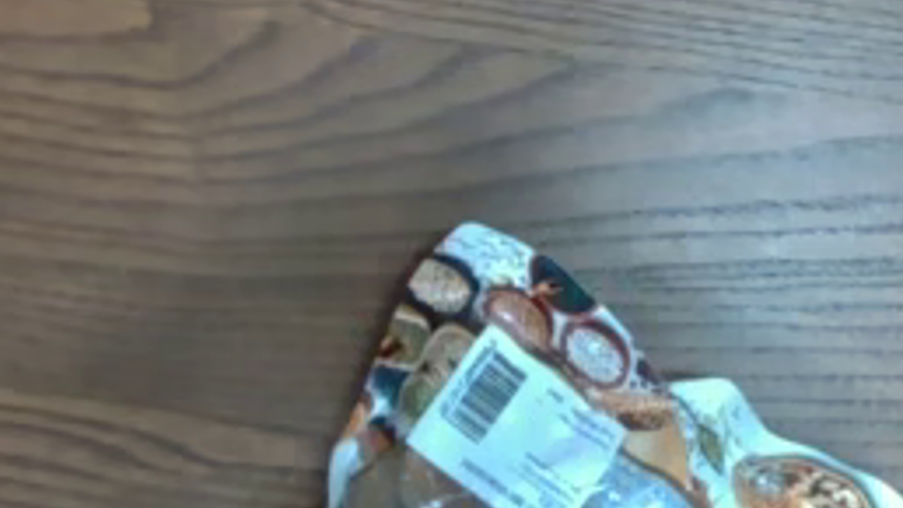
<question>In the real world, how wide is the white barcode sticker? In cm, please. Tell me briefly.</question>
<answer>Just about 4.9 centimetres.</answer>
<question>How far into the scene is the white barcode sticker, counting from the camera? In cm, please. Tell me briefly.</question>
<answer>Looks like 30.6 centimetres.</answer>
